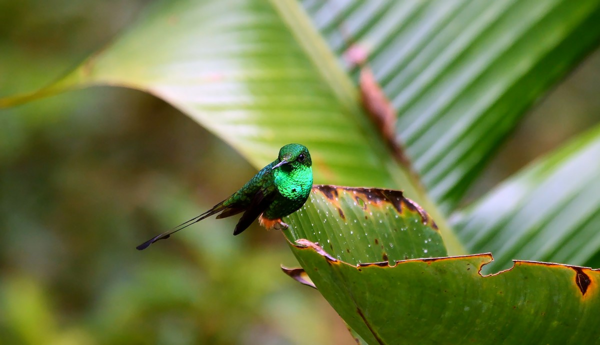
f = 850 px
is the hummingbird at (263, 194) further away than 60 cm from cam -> No.
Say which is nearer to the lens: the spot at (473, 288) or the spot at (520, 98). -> the spot at (473, 288)
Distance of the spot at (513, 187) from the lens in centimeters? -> About 50.7 cm from the camera.
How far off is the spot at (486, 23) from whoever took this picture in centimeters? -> It's about 56.3 cm away.
